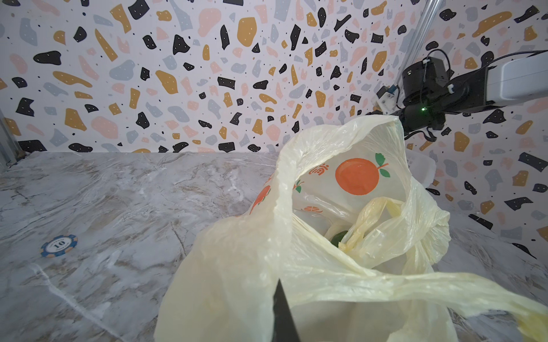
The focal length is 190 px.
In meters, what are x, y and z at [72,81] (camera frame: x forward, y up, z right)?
(0.457, 0.223, -0.471)

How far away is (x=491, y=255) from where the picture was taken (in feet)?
1.441

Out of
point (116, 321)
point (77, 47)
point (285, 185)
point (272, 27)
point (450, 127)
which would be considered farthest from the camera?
point (450, 127)

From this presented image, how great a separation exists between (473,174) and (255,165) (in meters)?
0.683

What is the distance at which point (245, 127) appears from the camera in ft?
2.186

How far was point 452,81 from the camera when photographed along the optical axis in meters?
0.356

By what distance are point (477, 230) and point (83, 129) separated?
1.078 m

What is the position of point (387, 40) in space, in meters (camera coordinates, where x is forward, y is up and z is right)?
(0.676, 0.462, 0.410)

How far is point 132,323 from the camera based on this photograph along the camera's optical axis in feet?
0.768

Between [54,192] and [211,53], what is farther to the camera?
[211,53]

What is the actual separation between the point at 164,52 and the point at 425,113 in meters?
0.623

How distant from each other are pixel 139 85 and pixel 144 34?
0.364ft

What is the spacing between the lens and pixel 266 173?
0.576m

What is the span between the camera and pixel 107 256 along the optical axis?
0.296 meters

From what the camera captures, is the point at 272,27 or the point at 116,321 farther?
the point at 272,27

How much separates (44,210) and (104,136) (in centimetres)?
25.6

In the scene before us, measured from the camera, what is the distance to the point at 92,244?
0.308m

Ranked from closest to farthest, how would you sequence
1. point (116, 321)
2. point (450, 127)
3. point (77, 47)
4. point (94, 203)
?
1. point (116, 321)
2. point (94, 203)
3. point (77, 47)
4. point (450, 127)

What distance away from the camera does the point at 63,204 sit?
363 millimetres

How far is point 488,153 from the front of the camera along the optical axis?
568 millimetres

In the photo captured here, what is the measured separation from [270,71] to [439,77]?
421 mm

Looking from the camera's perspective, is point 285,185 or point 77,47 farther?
point 77,47

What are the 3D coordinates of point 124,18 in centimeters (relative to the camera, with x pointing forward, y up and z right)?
(43.6, 34.4, -33.2)
